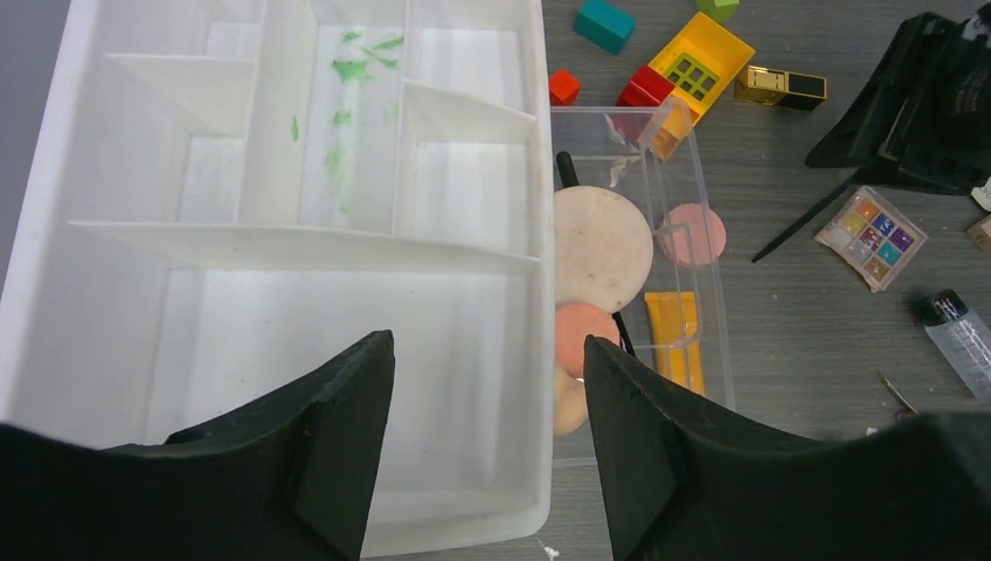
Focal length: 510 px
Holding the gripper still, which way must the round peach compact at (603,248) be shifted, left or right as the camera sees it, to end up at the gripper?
left
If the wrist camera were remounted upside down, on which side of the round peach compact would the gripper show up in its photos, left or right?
right
